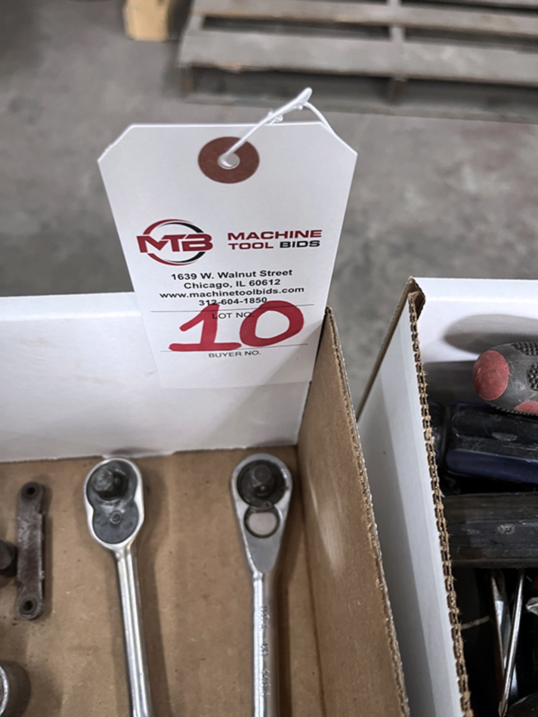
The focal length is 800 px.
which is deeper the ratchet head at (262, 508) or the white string ratchet head
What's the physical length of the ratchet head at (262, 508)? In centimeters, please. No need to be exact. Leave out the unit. 5
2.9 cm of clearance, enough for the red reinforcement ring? Yes
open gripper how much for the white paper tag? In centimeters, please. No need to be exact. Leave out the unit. 6
